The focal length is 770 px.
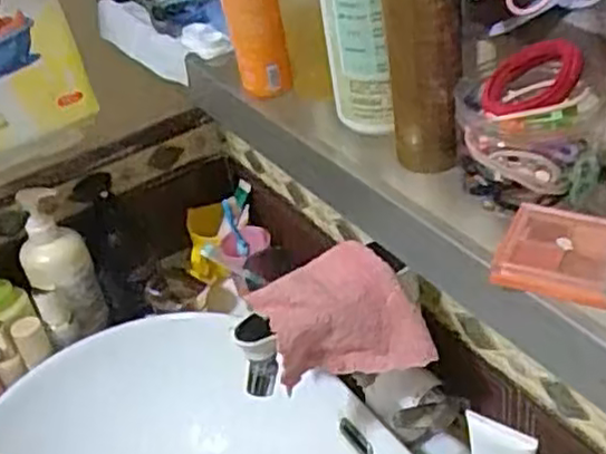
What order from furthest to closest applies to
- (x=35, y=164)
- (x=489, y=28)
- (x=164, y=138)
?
(x=164, y=138) → (x=35, y=164) → (x=489, y=28)

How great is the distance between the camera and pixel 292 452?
2.723 feet

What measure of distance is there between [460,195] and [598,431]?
0.26 m

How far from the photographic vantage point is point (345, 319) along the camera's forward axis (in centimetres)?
62.1

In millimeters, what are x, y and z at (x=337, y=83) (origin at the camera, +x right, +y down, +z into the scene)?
(24, -96, 515)

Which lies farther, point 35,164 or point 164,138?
point 164,138

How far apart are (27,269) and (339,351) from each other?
1.387 feet

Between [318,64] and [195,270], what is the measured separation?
0.46 metres

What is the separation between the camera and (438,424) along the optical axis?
74.5cm

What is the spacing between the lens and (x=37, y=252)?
0.88 meters

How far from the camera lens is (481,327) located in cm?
66.3

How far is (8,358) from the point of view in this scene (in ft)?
2.89

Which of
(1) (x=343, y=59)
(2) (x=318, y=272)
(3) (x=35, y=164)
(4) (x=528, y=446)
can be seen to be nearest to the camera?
(1) (x=343, y=59)

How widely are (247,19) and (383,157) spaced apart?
0.15 meters

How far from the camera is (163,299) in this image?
0.96 metres

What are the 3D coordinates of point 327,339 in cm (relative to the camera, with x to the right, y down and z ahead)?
(2.1, 9.2, 62.9)

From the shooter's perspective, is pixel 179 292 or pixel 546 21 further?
pixel 179 292

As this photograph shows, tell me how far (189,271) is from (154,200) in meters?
0.11

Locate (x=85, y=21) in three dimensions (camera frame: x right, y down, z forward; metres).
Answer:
(-0.259, -0.247, 0.956)

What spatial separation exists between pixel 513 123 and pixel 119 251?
711mm

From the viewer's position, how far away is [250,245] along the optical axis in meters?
0.95

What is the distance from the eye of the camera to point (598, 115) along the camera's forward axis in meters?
0.41

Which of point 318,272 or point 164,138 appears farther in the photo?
point 164,138
